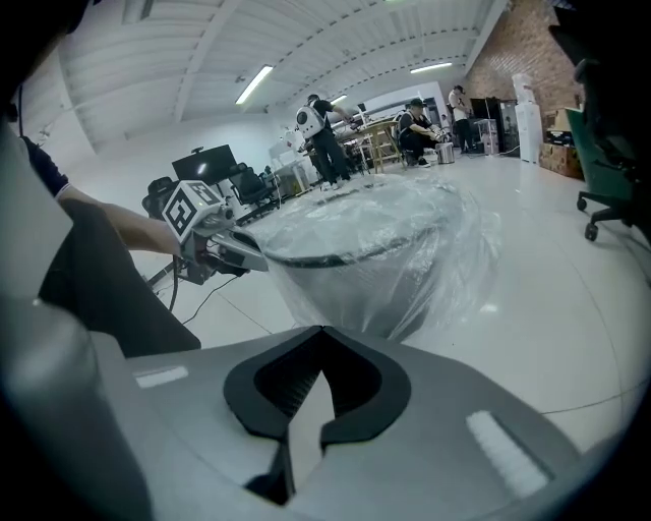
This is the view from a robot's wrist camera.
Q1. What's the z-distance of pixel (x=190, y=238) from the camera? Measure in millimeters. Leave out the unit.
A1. 185

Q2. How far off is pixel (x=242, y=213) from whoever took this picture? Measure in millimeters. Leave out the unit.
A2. 3221

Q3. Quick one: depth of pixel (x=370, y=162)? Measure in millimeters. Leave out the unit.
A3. 4132

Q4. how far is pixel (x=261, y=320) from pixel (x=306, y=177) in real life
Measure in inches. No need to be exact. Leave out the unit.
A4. 176

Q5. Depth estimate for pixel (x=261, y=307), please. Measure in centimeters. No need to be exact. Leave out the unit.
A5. 50

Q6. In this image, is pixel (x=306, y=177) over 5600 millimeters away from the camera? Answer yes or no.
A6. no

